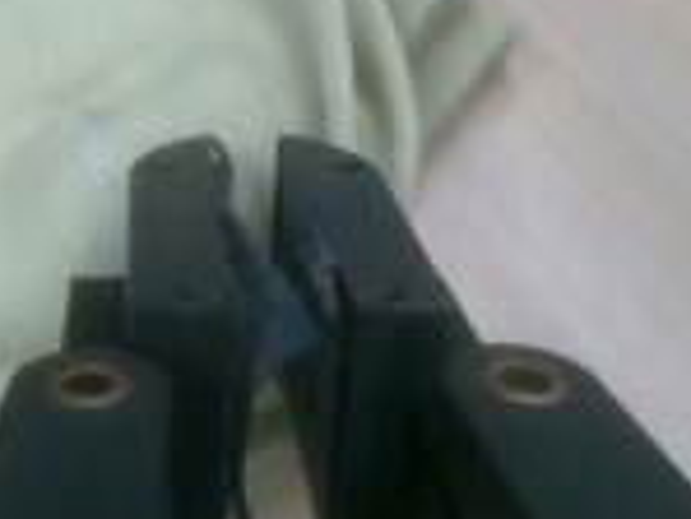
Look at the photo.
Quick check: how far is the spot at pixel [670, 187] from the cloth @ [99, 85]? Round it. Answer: 0.08 m
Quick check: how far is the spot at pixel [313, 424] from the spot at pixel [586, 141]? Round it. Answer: 0.08 m
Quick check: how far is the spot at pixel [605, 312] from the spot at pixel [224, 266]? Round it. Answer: 0.07 m
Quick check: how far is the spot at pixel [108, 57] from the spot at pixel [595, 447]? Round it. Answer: 0.09 m
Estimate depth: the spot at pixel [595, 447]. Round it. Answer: 0.07 m
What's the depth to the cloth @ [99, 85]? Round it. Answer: 0.13 m
